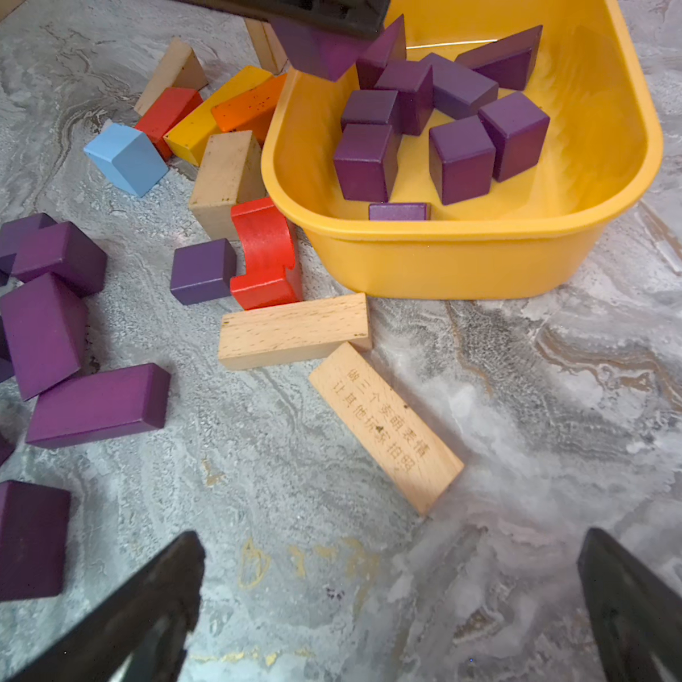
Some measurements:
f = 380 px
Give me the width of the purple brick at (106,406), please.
3.1 cm.

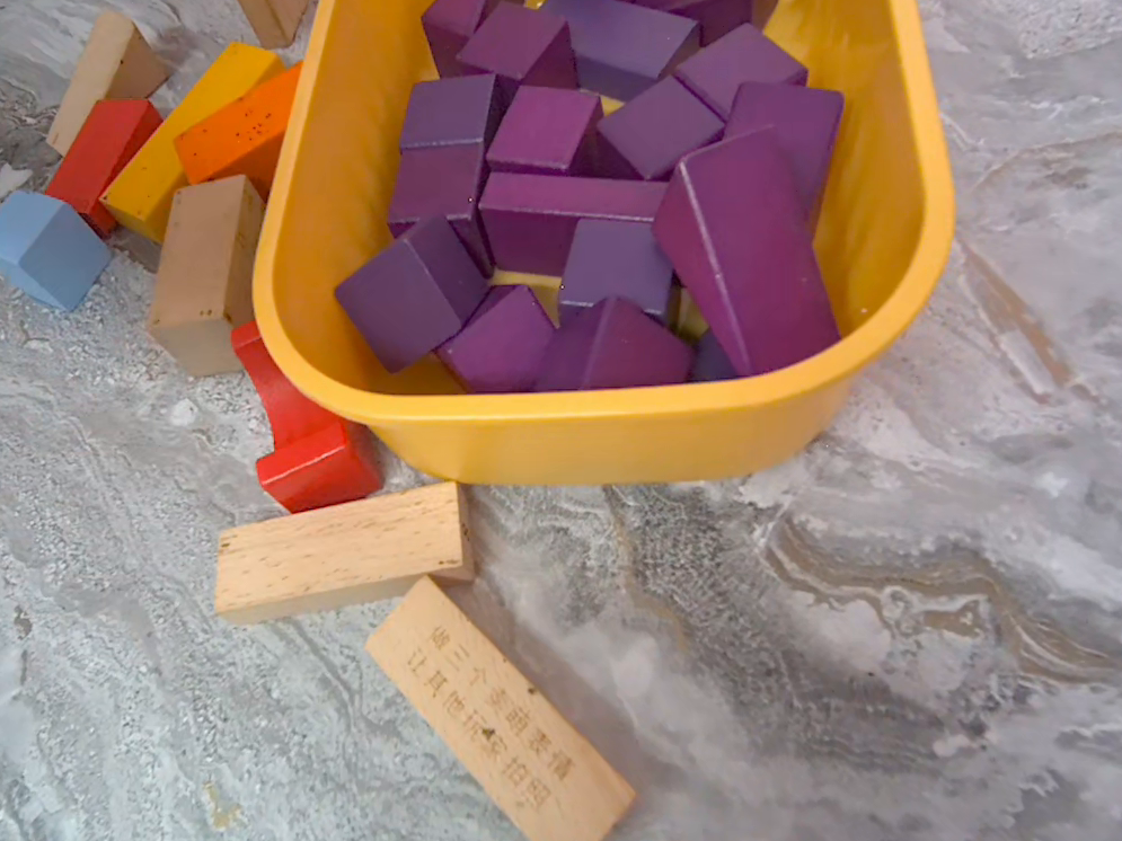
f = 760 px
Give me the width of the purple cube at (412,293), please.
3.9 cm.

